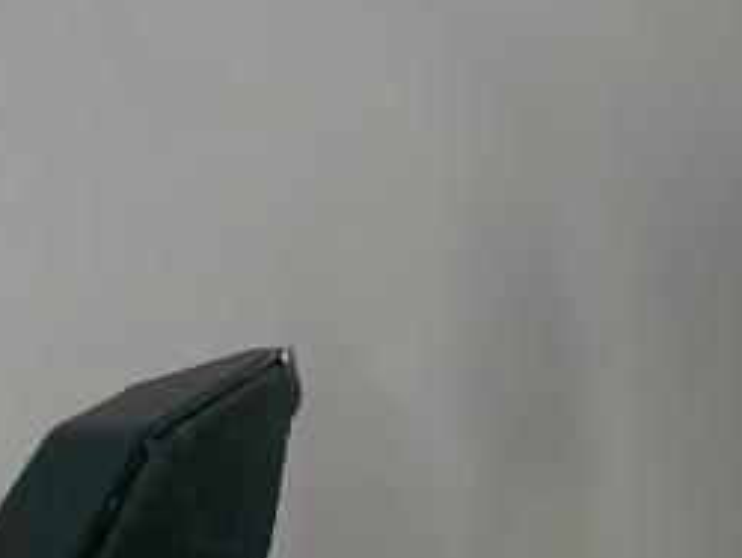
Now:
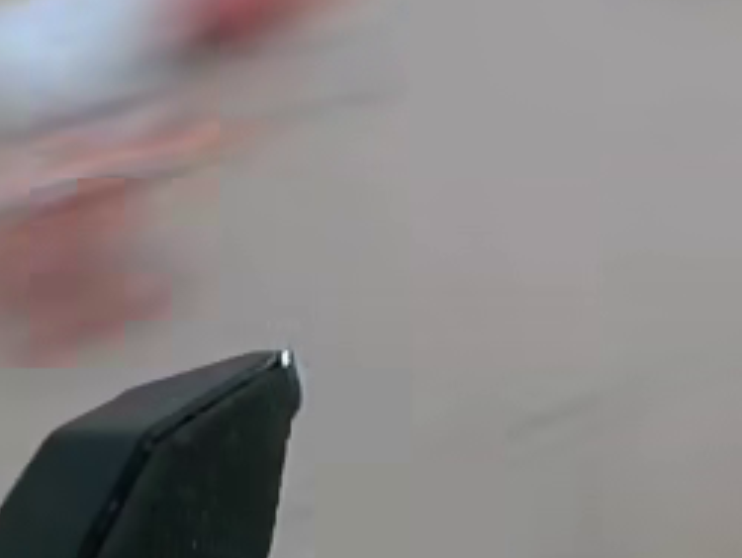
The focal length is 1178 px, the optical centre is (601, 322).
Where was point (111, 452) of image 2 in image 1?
on the gripper
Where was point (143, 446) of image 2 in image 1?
on the gripper
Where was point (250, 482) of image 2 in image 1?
on the gripper
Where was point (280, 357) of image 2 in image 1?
on the gripper
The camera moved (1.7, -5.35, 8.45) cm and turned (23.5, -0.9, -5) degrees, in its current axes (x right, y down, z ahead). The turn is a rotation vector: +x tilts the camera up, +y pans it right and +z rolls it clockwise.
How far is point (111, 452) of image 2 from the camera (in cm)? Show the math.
Same point in image 1: it moves with the camera, so can't triangulate
Estimated depth ≈ 7.3 cm
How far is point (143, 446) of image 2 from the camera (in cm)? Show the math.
Same point in image 1: it moves with the camera, so can't triangulate
Estimated depth ≈ 7.4 cm
